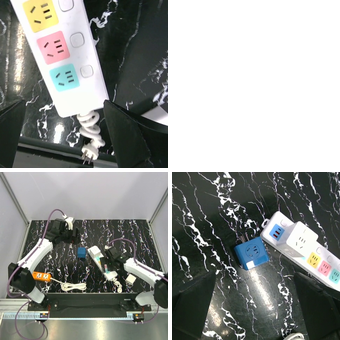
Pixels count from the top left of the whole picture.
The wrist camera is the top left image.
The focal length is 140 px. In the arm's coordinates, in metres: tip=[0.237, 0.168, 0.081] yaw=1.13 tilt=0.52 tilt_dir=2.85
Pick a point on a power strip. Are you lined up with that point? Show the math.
Power strip: at (61, 52)
Where the gripper would land: (67, 88)
Error right in the picture ~ -0.008 m
Error up in the picture ~ 0.048 m
Picture right, in the arm's axes = (cos(yaw), sin(yaw)) = (cos(1.13), sin(1.13)) = (0.427, 0.904)
Picture up, in the arm's axes = (-sin(yaw), cos(yaw)) = (-0.904, 0.427)
Move = error right * picture right + error up * picture up = -0.008 * (0.427, 0.904) + 0.048 * (-0.904, 0.427) = (-0.047, 0.013) m
Target = tip + move = (0.237, 0.168) + (-0.047, 0.013) = (0.190, 0.181) m
Length of the move = sqrt((-0.047)**2 + 0.013**2) = 0.049 m
Lined up (within 0.02 m)? 0.049 >= 0.02, so no
